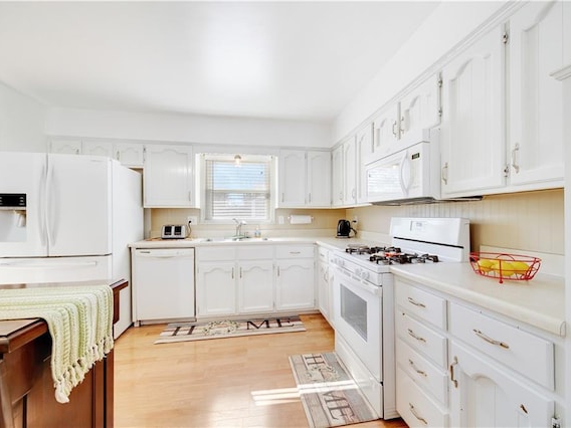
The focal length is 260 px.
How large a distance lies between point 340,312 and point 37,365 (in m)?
1.91

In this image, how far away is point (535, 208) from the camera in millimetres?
1352

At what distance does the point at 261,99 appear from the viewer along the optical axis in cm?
292

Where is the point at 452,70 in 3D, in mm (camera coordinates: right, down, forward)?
(977, -835, 1525)

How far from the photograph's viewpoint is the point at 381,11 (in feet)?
5.40

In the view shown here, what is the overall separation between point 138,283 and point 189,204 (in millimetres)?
1081

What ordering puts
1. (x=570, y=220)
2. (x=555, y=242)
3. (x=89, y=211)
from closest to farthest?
(x=570, y=220)
(x=555, y=242)
(x=89, y=211)

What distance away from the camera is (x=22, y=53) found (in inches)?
82.8

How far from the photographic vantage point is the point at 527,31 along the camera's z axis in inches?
44.4

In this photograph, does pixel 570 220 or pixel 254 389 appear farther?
pixel 254 389

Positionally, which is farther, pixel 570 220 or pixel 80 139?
pixel 80 139

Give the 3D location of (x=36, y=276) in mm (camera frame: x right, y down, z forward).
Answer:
(-2299, 582, 2463)

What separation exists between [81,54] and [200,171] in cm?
179

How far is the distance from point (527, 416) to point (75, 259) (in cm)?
324

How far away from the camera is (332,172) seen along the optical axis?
3.69 m

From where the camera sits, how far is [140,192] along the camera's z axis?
3.33 m

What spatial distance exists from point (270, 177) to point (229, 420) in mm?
2916

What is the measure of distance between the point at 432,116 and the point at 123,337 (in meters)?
3.43

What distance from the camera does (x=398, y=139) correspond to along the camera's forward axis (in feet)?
6.70

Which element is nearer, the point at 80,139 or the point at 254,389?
the point at 254,389

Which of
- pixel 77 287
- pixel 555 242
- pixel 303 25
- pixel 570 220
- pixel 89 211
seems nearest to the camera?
pixel 570 220

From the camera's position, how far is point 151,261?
2992 mm

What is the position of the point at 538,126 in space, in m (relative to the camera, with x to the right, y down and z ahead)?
(1.06, -0.37, 1.09)
